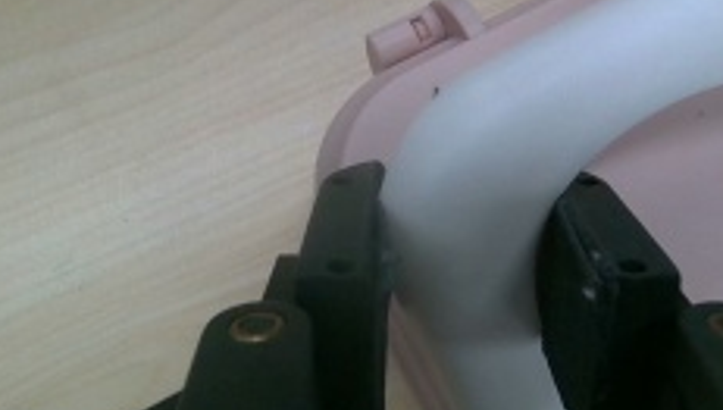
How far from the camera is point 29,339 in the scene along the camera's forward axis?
0.255 metres

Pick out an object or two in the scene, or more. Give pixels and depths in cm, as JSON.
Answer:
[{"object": "handle", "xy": [674, 35], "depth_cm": 9.1}]

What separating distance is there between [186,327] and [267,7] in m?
0.127

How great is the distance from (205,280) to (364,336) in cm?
19.6

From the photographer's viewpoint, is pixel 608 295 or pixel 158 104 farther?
pixel 158 104

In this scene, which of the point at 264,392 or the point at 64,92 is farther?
the point at 64,92

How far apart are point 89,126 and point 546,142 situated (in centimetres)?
21.2

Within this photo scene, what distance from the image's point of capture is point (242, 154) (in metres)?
0.265

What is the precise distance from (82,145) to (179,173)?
0.121 ft

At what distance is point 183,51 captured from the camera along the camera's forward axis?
26.4 centimetres

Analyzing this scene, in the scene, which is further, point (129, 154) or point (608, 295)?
point (129, 154)

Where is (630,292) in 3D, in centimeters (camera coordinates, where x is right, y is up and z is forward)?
(2.9, -0.9, 7.2)

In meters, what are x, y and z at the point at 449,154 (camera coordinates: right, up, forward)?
(0.012, 0.007, 0.091)

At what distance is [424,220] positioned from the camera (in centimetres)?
9.2

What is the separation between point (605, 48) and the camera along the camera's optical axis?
9.1 centimetres

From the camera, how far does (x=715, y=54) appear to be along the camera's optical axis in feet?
0.302

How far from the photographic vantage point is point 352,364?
0.251ft

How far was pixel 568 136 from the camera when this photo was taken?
0.300 ft
